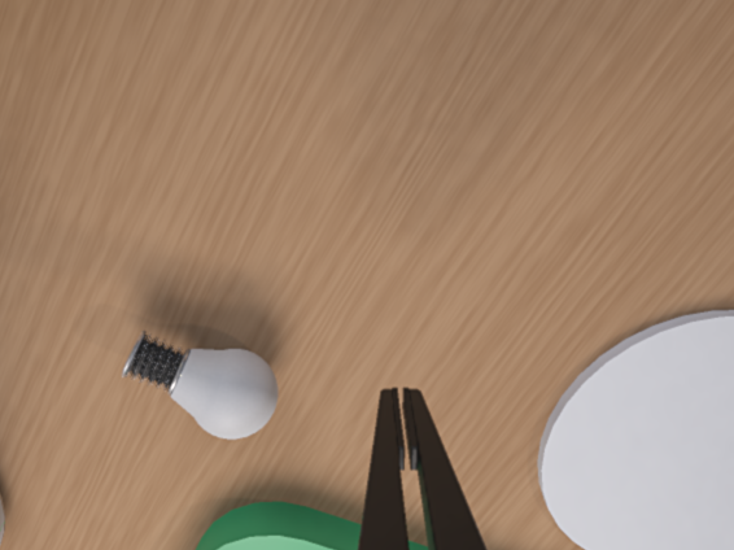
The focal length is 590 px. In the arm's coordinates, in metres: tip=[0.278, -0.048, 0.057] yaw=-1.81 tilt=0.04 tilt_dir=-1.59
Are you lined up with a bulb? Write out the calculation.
Bulb: at (210, 384)
Going straight down, the gripper lands at: (382, 314)
Error right in the image ≈ -0.046 m
Error up in the image ≈ -0.008 m
Image right, in the arm's axes = (cos(yaw), sin(yaw)) = (cos(-1.81), sin(-1.81)) = (-0.237, -0.972)
Image up, in the arm's axes = (-sin(yaw), cos(yaw)) = (0.972, -0.237)
Move = error right × image right + error up × image up = -0.046 × (-0.237, -0.972) + (-0.008) × (0.972, -0.237) = (0.003, 0.047) m
Target = tip + move = (0.278, -0.048) + (0.003, 0.047) = (0.281, -0.001) m
Distance to move = √(0.003² + 0.047²) = 0.047 m
Lined up (within 0.02 m)? 0.047 ≥ 0.02, so no
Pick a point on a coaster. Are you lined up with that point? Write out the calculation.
Coaster: at (659, 445)
Going straight down, the gripper lands at: (382, 314)
Error right in the image ≈ 0.087 m
Error up in the image ≈ -0.046 m
Image right, in the arm's axes = (cos(yaw), sin(yaw)) = (cos(-1.81), sin(-1.81)) = (-0.237, -0.972)
Image up, in the arm's axes = (-sin(yaw), cos(yaw)) = (0.972, -0.237)
Move = error right × image right + error up × image up = 0.087 × (-0.237, -0.972) + (-0.046) × (0.972, -0.237) = (-0.065, -0.074) m
Target = tip + move = (0.278, -0.048) + (-0.065, -0.074) = (0.213, -0.122) m
Distance to move = √((-0.065)² + (-0.074)²) = 0.098 m
Lined up (within 0.02 m)? 0.098 ≥ 0.02, so no
